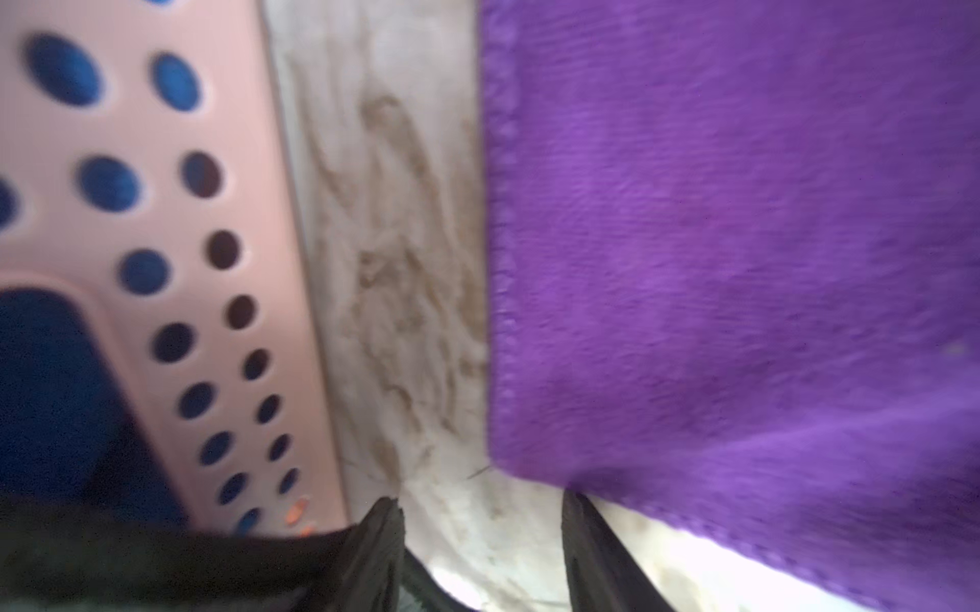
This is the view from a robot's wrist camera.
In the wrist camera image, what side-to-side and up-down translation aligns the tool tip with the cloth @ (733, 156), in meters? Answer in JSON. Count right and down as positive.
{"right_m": 0.037, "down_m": -0.085}
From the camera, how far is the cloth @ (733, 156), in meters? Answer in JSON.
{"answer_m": 0.051}
